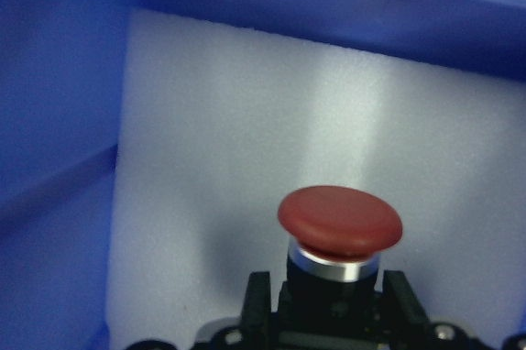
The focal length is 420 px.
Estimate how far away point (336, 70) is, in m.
0.171
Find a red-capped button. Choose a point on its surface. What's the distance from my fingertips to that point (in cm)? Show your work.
Where the fingertips would meet: at (327, 300), depth: about 16.0 cm
Red-capped button: at (339, 222), depth: about 14.0 cm
Ahead = object depth - fingertip depth = 14.0 - 16.0 = -2.0 cm
Right of the fingertips: about 0.3 cm
Down from the fingertips: about -3.3 cm
Total distance = sqrt(ahead^2 + right^2 + down^2) = sqrt((-2.0)^2 + 0.3^2 + (-3.3)^2) = 3.9 cm
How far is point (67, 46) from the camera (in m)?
0.130
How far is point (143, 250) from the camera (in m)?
0.190
